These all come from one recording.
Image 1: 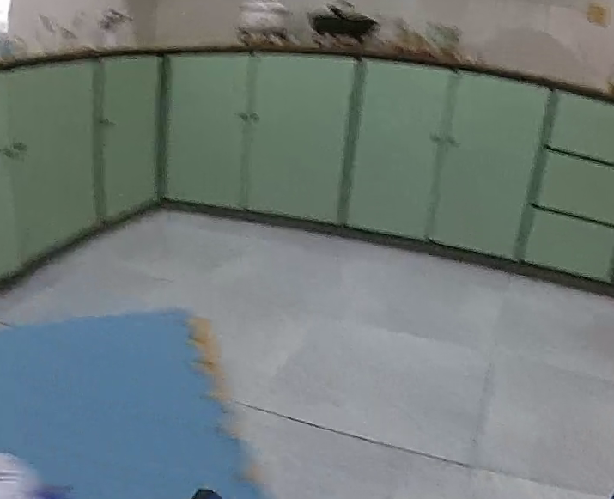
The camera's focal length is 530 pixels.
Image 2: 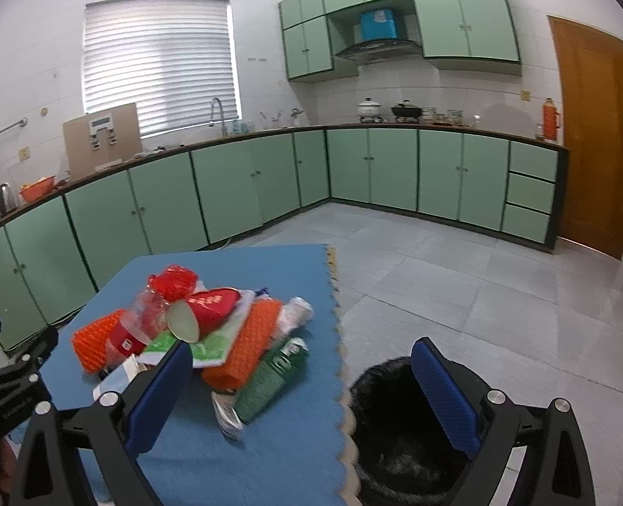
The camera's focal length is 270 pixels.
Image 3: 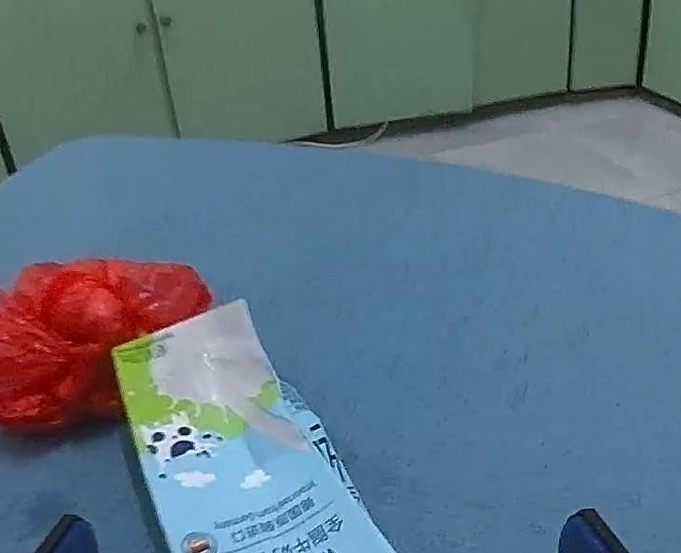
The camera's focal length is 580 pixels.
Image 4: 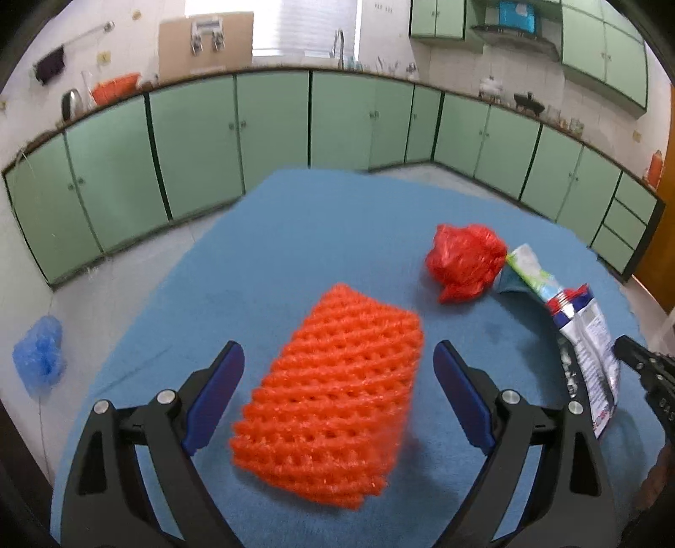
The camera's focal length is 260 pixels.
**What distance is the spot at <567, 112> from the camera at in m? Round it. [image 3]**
Approximately 1.9 metres.

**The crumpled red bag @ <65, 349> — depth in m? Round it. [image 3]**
About 0.2 metres from the camera.

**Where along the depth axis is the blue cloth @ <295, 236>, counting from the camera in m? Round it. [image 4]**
About 0.3 metres from the camera.

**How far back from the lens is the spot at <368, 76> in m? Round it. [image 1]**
Depth: 2.0 metres.

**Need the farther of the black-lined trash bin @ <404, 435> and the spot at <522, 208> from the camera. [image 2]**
The spot at <522, 208> is further away.

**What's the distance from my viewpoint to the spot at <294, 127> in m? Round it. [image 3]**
1.6 metres or so.

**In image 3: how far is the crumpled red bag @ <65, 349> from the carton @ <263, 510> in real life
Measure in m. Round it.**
The distance is about 0.1 metres.

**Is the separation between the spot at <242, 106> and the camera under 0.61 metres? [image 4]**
no

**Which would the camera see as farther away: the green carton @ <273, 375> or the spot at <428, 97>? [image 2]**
I think the spot at <428, 97>.

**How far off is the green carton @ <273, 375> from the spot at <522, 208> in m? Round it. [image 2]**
About 2.1 metres, straight-line.

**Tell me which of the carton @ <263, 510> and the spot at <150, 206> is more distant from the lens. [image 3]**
The spot at <150, 206> is farther.

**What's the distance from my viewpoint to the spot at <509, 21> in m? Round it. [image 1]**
It's about 2.2 metres away.

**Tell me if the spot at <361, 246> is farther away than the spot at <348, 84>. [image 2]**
no

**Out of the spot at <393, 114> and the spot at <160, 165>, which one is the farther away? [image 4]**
The farther one is the spot at <393, 114>.

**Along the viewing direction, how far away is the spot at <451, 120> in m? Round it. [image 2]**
That's 1.7 metres.

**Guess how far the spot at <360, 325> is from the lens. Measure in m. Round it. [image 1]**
About 1.5 metres.

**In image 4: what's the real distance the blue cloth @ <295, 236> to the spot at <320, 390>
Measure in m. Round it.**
~0.2 metres

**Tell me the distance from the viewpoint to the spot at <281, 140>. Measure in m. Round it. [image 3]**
About 1.6 metres from the camera.

